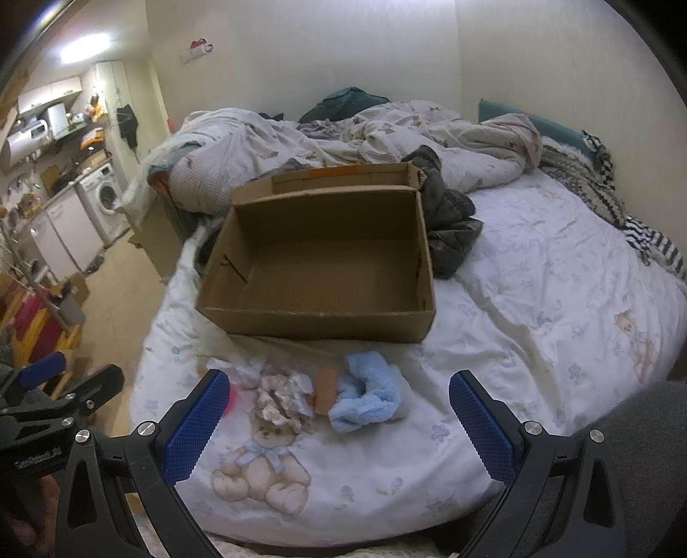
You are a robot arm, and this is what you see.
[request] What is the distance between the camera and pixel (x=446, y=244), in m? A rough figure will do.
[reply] approximately 0.39 m
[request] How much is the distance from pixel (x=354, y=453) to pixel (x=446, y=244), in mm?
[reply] approximately 329 mm
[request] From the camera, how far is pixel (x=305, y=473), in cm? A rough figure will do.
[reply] approximately 23 cm
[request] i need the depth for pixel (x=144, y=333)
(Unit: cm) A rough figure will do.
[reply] approximately 106 cm
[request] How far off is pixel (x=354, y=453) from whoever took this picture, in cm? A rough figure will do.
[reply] approximately 24 cm
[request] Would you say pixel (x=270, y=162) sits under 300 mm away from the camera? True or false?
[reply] false
